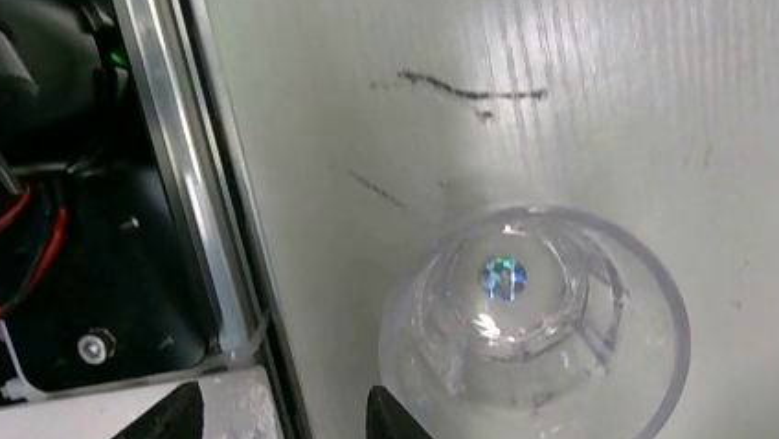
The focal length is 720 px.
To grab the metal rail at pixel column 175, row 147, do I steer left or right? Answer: left
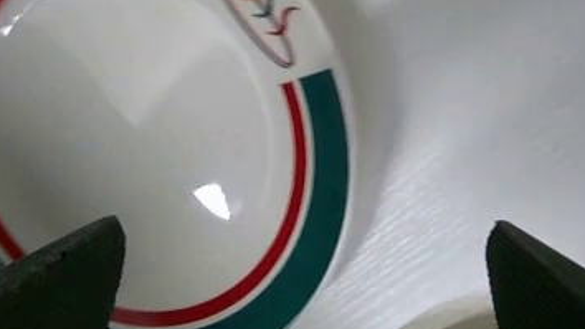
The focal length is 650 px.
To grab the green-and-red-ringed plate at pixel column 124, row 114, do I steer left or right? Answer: left
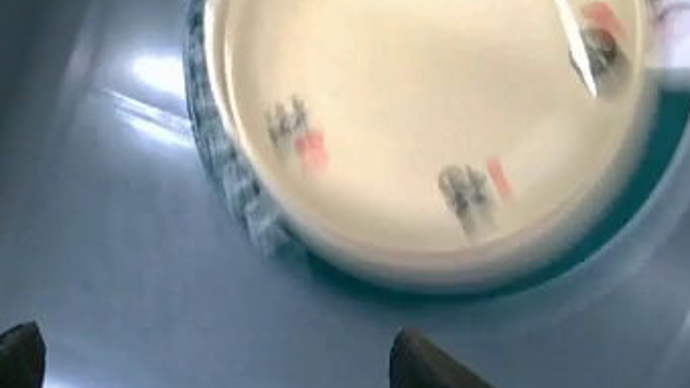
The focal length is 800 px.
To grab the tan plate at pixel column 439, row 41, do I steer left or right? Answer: right
